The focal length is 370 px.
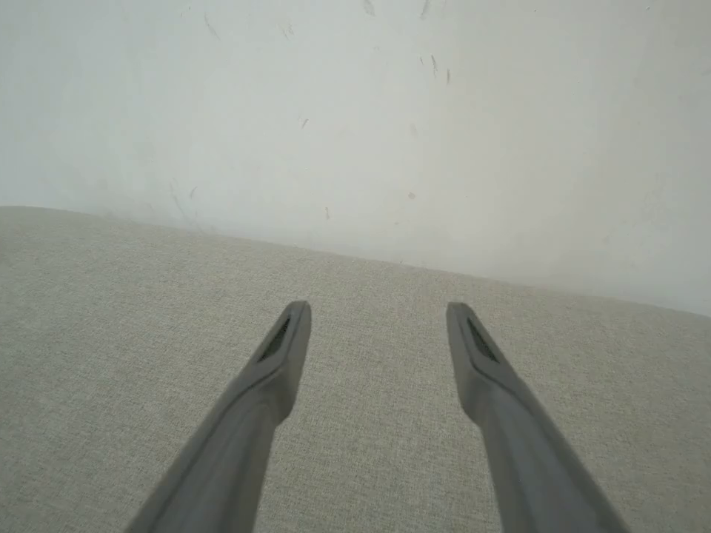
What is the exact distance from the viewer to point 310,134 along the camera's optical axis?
0.497 m

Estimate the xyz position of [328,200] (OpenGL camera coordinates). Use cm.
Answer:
(-4.1, 9.8, -54.6)

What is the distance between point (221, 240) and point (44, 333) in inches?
8.00

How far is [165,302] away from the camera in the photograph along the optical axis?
0.342 metres

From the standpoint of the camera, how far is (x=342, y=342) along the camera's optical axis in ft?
1.001

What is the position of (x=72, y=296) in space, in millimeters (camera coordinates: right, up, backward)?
(-257, -27, -344)

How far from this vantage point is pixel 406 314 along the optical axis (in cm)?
34.3

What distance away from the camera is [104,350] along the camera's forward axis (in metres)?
0.288

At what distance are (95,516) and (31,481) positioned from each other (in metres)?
0.048

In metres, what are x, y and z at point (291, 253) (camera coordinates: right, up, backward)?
(-0.077, 0.015, -0.446)

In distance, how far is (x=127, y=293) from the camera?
0.351m

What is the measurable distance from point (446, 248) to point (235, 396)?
48.6cm

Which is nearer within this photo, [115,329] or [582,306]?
[115,329]

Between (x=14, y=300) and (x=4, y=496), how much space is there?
20.0cm

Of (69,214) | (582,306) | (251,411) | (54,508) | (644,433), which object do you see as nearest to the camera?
(251,411)

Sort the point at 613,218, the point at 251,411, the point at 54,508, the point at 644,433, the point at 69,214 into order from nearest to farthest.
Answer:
the point at 251,411, the point at 54,508, the point at 644,433, the point at 613,218, the point at 69,214

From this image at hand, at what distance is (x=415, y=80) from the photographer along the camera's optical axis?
1.387ft

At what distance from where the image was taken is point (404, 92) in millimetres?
433

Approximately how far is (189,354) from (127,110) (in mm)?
455

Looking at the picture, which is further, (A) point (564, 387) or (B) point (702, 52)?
(B) point (702, 52)

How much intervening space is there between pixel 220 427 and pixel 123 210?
28.58 inches

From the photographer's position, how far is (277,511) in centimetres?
20.1

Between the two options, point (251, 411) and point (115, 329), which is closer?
point (251, 411)
